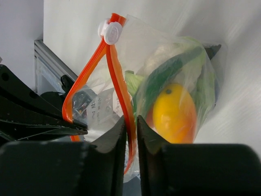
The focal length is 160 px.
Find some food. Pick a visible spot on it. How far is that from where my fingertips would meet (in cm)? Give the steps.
Where the fingertips would meet: at (131, 117), depth ≈ 14.9 cm
Food: at (173, 112), depth ≈ 20.0 cm
Forward = object depth − fingertip depth = 20.0 − 14.9 = 5.1 cm
Right of the fingertips ≈ 5.3 cm
Down from the fingertips ≈ 0.0 cm
Straight-line distance = √(forward² + right² + down²) = √(5.1² + 5.3² + 0.0²) = 7.4 cm
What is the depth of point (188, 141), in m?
0.211
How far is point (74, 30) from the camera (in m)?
0.474
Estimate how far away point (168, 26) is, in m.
0.298
